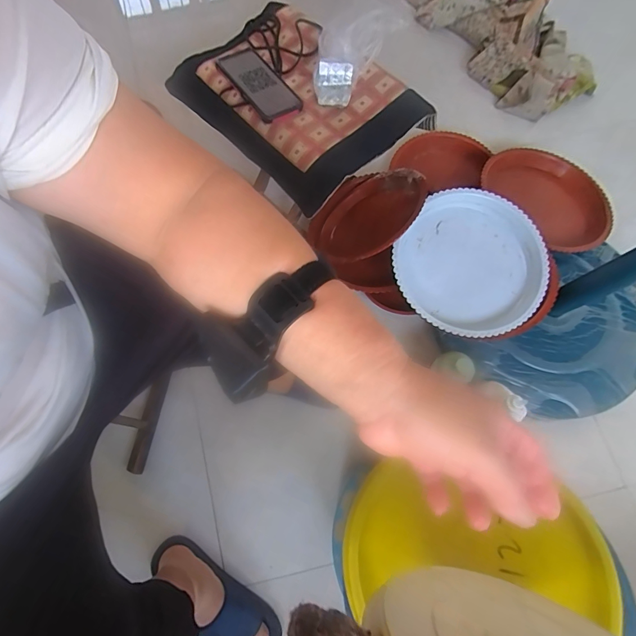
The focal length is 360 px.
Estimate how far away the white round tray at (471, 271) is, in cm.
71.0
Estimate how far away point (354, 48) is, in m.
0.576
